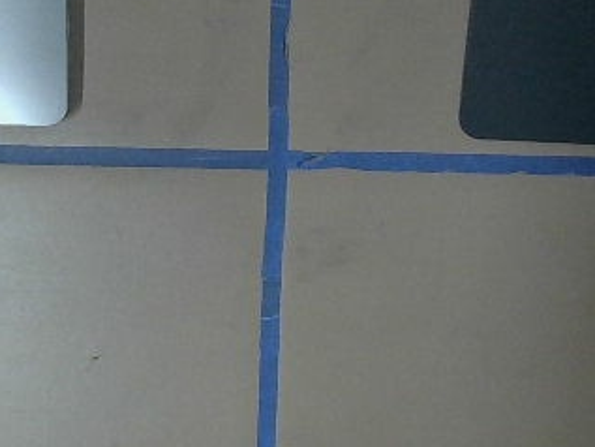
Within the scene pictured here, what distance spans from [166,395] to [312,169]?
0.475 ft

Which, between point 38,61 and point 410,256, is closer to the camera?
point 38,61

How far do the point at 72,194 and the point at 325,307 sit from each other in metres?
0.145

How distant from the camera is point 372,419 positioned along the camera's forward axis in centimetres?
47.8

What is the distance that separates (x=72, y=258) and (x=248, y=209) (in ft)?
0.315

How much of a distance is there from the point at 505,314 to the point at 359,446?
0.105m

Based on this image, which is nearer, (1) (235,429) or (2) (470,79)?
(2) (470,79)

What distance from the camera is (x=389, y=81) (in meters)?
0.440

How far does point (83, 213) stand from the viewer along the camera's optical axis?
44.4 centimetres

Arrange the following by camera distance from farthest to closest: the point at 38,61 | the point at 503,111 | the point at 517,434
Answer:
the point at 517,434 → the point at 503,111 → the point at 38,61

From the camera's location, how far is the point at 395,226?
0.456 metres

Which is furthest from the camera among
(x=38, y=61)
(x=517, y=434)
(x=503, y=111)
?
(x=517, y=434)

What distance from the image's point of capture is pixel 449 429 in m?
0.482

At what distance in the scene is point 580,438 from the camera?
1.602 ft

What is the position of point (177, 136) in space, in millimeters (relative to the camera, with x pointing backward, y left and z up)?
(-439, 61, 44)

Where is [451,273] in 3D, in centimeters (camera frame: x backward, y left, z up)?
(-46.4, -7.9, -2.6)

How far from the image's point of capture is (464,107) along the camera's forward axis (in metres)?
0.445

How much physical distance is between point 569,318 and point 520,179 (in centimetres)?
8.0

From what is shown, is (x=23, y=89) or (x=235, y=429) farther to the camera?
(x=235, y=429)

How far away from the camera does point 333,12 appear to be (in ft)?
1.413

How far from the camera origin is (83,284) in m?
0.452

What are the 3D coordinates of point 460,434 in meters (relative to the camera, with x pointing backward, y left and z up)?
(-0.483, -0.087, -0.114)

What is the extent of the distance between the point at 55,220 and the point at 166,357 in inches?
3.70
